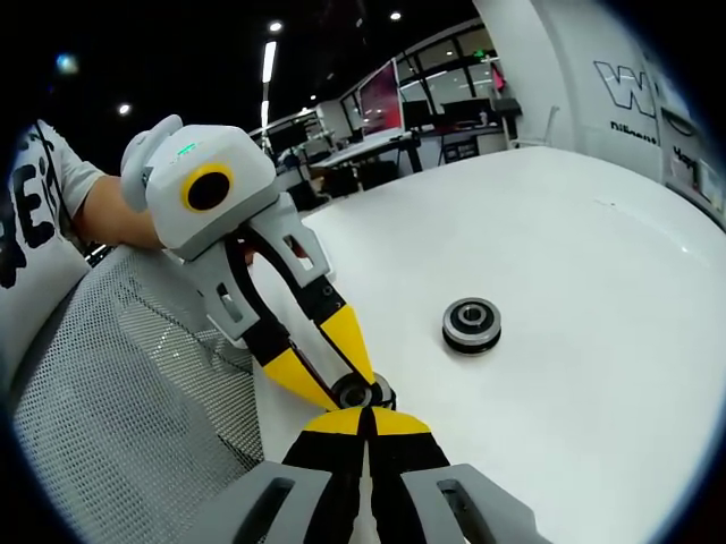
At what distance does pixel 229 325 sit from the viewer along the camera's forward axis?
0.12 m

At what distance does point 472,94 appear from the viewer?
7.226 ft

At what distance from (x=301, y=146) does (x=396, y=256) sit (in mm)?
3574

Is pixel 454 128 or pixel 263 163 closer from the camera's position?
pixel 263 163

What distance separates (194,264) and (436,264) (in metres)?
0.21

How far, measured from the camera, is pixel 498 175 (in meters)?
0.43

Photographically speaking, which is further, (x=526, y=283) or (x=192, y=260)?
(x=526, y=283)

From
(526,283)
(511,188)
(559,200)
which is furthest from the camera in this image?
(511,188)

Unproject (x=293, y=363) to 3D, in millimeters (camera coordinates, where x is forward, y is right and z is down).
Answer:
(120, -39, 41)

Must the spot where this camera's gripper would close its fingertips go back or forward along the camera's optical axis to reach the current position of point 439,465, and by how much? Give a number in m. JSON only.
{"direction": "back", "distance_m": 0.067}

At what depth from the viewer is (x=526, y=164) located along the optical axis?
0.47 meters

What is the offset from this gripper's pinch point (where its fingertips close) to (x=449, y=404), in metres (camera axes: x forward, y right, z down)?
(0.001, 0.047, 0.009)

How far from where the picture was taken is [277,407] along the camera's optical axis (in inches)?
6.23

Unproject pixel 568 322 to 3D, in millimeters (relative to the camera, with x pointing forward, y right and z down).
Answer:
(134, 156, 27)

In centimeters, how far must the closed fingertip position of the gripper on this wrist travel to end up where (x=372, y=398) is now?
0.2

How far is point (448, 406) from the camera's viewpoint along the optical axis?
0.413 feet

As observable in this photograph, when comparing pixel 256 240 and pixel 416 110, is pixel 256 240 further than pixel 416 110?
No

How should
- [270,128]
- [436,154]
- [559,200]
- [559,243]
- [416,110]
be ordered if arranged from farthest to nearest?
[270,128], [416,110], [436,154], [559,200], [559,243]

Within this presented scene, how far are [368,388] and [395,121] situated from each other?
25.98 inches

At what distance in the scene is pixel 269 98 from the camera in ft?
10.07

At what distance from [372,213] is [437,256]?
203 mm

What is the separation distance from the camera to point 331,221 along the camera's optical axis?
0.45m

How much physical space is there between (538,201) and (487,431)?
1.177ft

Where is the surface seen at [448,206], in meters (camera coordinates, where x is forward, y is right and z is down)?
(0.350, 0.132, -0.129)

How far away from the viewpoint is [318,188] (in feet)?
11.59

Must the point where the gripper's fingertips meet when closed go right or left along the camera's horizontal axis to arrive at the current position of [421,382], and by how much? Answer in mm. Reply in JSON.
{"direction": "right", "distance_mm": 32}

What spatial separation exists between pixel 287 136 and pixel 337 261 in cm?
335.5
